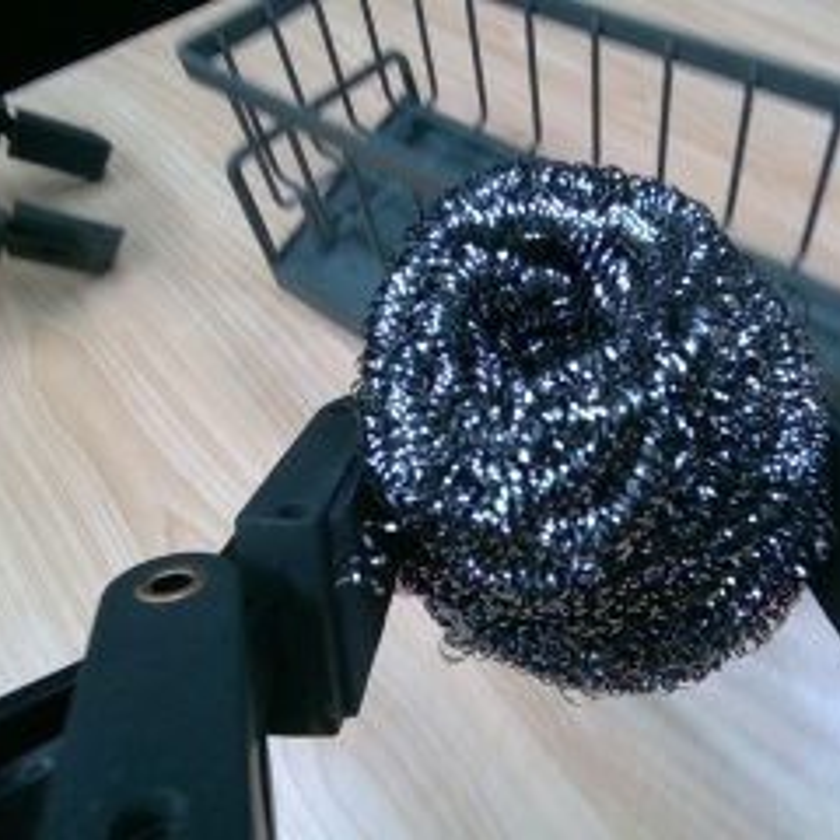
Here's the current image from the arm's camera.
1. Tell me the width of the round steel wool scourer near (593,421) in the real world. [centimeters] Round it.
5cm.
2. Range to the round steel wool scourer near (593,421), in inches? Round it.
3in.
